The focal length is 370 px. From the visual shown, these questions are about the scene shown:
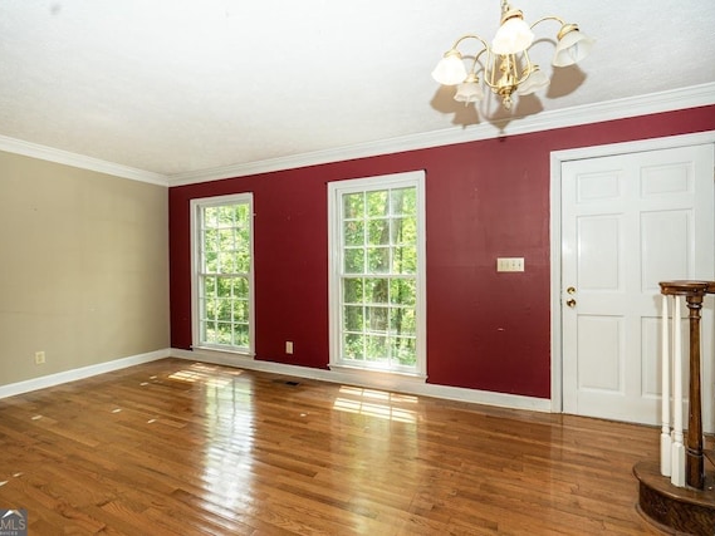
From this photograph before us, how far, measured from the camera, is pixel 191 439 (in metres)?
2.72

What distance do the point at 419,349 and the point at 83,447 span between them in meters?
2.87

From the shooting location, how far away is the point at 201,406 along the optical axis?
3389 millimetres

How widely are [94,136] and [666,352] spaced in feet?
15.9

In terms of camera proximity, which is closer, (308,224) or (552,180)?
(552,180)

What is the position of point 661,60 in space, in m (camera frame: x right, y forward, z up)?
(1.92, 2.38, 1.31)

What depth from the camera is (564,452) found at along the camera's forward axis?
257 cm

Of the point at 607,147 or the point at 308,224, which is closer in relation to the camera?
the point at 607,147

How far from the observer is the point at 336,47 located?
217 cm

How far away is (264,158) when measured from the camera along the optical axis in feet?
14.5

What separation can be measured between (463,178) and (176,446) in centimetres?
330

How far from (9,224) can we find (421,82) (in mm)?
4189

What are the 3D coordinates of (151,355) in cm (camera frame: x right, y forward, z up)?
(-285, 502, -122)

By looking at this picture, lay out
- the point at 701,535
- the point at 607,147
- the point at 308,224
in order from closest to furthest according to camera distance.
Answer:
the point at 701,535
the point at 607,147
the point at 308,224

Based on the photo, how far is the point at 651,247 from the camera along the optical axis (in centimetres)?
295

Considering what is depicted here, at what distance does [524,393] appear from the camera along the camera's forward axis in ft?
10.9

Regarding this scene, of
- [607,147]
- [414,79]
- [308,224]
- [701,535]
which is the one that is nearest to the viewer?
[701,535]

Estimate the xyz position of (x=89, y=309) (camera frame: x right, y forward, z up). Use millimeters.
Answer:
(-3218, 4344, -497)

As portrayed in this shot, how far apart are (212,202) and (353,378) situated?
300 centimetres

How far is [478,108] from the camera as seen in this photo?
3.07m

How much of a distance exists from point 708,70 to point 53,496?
485 cm

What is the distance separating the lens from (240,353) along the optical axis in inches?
188

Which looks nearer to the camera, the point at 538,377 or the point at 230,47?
the point at 230,47
